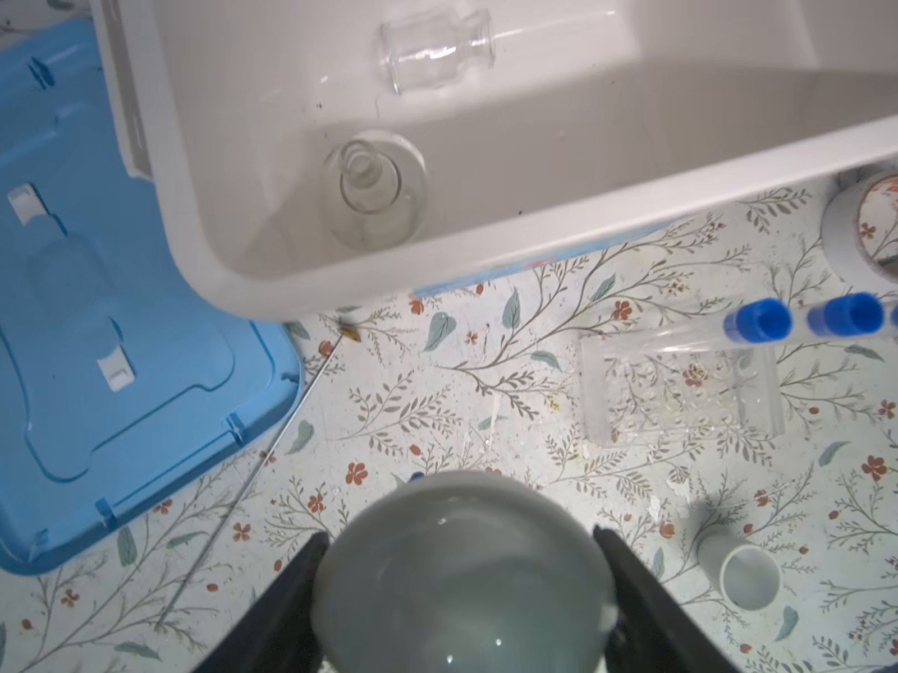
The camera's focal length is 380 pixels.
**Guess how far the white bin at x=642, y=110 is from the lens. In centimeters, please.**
About 31.9 centimeters.

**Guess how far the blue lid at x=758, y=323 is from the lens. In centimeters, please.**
About 14.5 centimeters.

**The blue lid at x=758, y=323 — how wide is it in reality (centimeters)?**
About 1.5 centimeters.

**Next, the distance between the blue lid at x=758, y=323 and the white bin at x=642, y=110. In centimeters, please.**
Straight line: 24.9 centimeters.

